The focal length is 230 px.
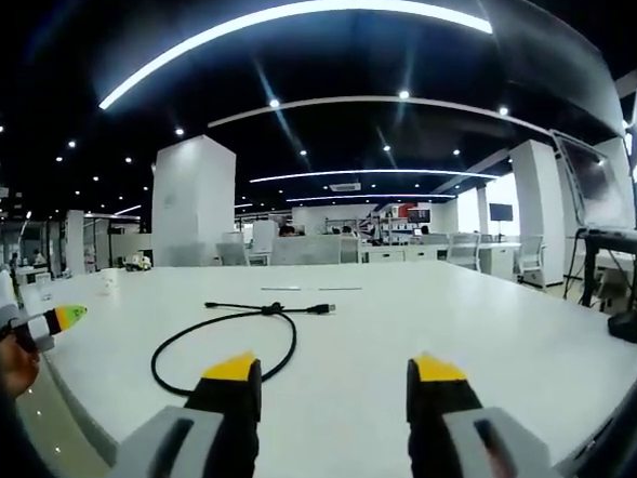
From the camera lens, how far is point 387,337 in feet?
0.914

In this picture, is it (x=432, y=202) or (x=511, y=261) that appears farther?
(x=432, y=202)

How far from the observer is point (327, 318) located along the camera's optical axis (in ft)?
1.246

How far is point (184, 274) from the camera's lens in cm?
103.5

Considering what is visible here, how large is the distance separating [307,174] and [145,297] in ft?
16.602

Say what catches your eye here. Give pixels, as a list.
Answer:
- black charging cable [223,337]

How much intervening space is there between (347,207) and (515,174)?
390.1cm

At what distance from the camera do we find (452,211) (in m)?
5.378

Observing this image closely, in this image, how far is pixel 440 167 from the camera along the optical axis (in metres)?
4.998

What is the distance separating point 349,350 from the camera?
0.829ft

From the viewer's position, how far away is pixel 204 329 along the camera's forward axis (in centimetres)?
32.5

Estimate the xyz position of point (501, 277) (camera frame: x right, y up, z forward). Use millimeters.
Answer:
(2292, -454, 2161)

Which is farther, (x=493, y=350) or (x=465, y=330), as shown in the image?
(x=465, y=330)

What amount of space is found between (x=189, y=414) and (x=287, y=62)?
295.8cm

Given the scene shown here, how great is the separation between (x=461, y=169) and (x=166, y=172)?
6.425m

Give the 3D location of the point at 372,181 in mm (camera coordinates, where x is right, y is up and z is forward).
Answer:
(1318, 1439, 5394)

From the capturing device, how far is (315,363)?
22.6 centimetres

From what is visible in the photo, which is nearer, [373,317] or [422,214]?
[373,317]
